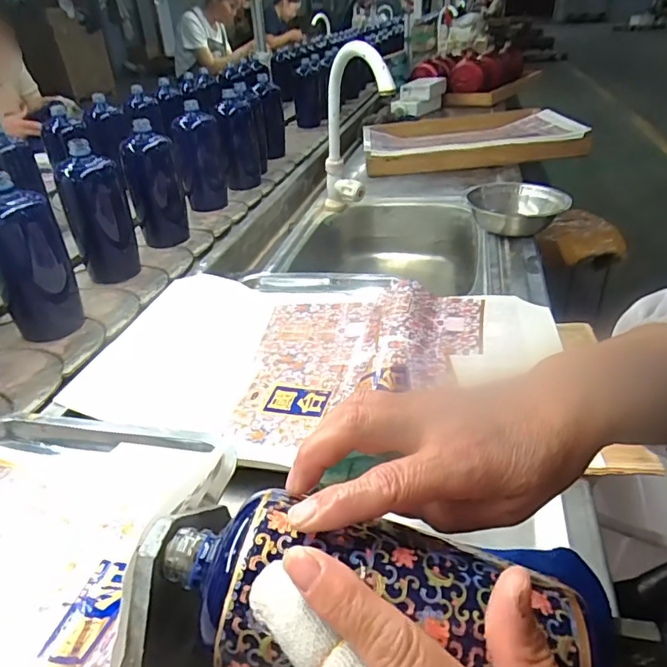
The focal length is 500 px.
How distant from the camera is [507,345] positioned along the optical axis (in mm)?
560

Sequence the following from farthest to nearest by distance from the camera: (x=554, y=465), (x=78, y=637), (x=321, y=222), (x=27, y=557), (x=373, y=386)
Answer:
(x=321, y=222) > (x=373, y=386) > (x=27, y=557) > (x=78, y=637) > (x=554, y=465)

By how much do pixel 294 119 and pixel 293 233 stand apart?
38.10 inches

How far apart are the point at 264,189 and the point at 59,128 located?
1.336 feet

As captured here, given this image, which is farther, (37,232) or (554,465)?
(37,232)

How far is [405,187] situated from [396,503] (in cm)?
95.8

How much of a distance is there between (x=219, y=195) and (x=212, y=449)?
31.56 inches

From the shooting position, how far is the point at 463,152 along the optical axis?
112.4 cm

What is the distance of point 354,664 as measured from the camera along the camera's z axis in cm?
16.9

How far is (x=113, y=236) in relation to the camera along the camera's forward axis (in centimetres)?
74.9

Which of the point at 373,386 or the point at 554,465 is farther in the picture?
the point at 373,386

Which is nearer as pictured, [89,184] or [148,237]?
[89,184]

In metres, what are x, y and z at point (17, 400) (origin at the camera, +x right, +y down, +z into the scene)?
(-0.331, 0.070, 0.529)

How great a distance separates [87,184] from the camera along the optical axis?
0.68 meters

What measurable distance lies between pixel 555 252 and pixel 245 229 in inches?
34.78

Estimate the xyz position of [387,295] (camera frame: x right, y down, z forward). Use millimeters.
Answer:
(70, -49, 651)

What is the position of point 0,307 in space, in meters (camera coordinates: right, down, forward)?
(-0.416, -0.033, 0.629)

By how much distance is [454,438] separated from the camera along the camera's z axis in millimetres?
229

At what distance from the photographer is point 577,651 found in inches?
7.97

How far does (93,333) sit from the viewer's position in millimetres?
623

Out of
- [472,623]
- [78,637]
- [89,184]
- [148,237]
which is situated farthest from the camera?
[148,237]

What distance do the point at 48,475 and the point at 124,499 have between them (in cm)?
8.3

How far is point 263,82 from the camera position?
1.30 m
